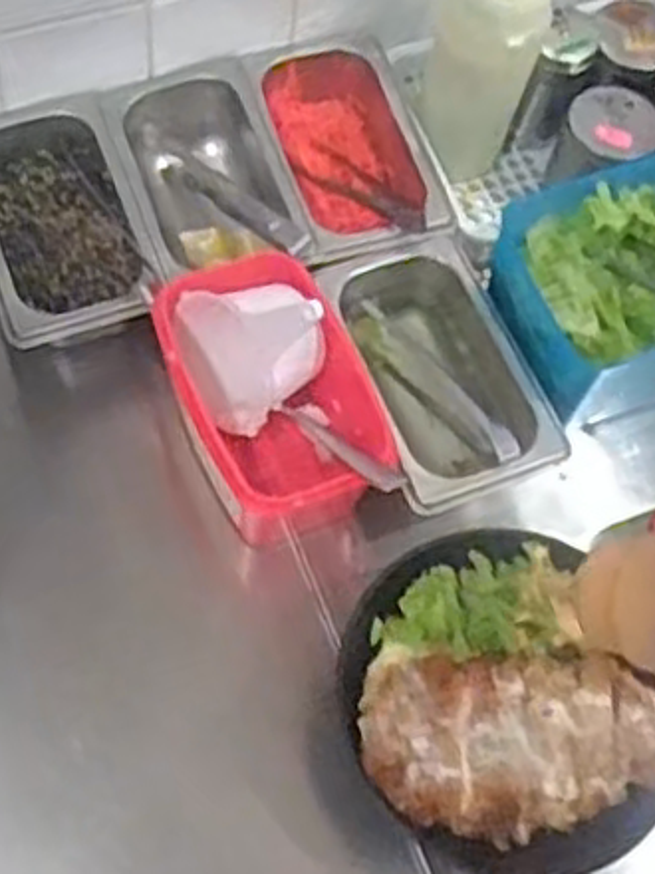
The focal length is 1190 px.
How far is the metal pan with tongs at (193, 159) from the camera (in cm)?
78.9
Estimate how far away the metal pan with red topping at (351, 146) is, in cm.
80.3
